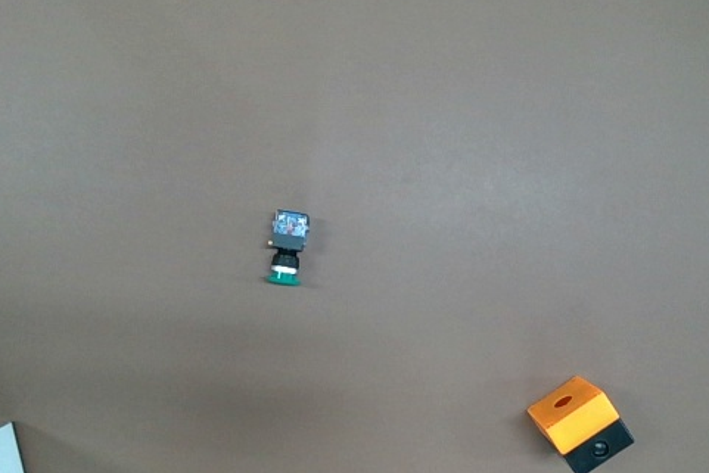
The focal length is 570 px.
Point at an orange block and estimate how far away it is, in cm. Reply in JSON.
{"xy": [575, 411], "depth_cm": 58.8}
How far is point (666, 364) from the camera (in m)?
0.655
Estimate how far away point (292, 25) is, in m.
0.613
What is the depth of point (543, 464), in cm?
66.3
